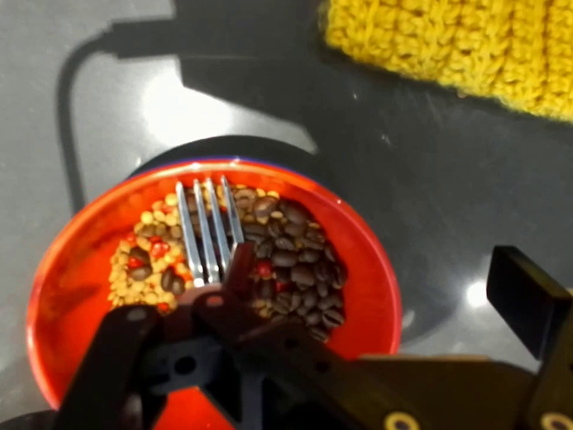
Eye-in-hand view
Find the distance between pixel x=470, y=206 and the camera. Use m.

0.220 m

Give me the direct distance from pixel x=248, y=402 to pixel x=428, y=26. Use m.

0.147 m

distance camera pixel x=428, y=26
Use m.

0.166 m

Depth to pixel x=515, y=55, please. Use m.

0.173 m

What's the depth to pixel x=52, y=177 in m?

0.196 m

Distance from pixel x=515, y=55 to pixel x=52, y=177 in m?

0.202 m

